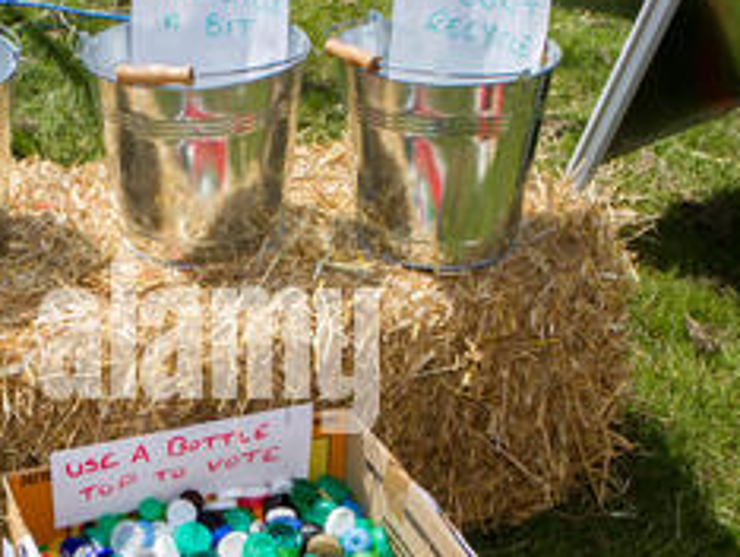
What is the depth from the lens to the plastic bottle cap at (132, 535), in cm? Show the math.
Opposite edges: (110, 537), (154, 537)
True size across the line of sight ≈ 8.1 cm
Size in pixels = 154 − 110 = 44 px
Focal length ≈ 1280 px
Distance from the camera = focal length × true size / size in pixels = 1280 × 8.1 / 44 = 235.6 cm
